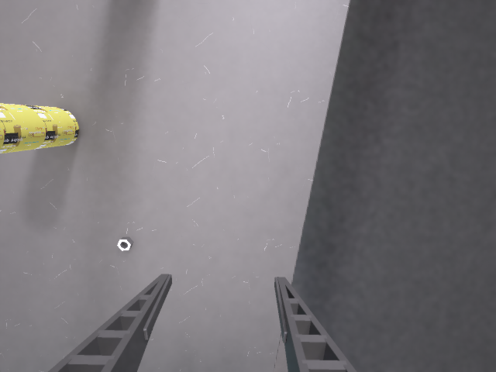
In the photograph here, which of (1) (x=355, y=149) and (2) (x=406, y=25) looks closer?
(2) (x=406, y=25)

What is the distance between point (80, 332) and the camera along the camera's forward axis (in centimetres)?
44.8

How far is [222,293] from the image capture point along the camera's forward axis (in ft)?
1.376

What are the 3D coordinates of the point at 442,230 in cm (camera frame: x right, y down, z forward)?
(22.7, 5.2, 27.6)

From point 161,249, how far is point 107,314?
17.7 centimetres

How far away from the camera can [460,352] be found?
23.7 centimetres

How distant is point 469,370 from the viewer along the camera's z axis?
22.6cm

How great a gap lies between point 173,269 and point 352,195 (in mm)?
390

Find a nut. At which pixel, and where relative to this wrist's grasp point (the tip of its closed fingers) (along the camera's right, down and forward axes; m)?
[123,246], offset (-0.193, 0.049, 0.265)

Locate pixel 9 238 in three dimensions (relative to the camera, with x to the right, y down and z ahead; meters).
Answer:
(-0.402, 0.088, 0.397)

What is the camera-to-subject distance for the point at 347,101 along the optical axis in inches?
23.81

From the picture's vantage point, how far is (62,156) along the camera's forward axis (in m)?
0.359

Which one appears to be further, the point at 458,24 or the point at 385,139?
the point at 385,139

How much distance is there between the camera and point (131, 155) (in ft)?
1.169

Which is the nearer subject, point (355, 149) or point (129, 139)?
point (129, 139)

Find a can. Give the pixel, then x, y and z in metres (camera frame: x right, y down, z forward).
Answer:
(35, 127), at (-0.246, -0.068, 0.273)

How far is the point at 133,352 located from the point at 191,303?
377mm

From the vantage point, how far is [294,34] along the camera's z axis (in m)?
0.310

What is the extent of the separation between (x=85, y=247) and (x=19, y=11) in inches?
13.59
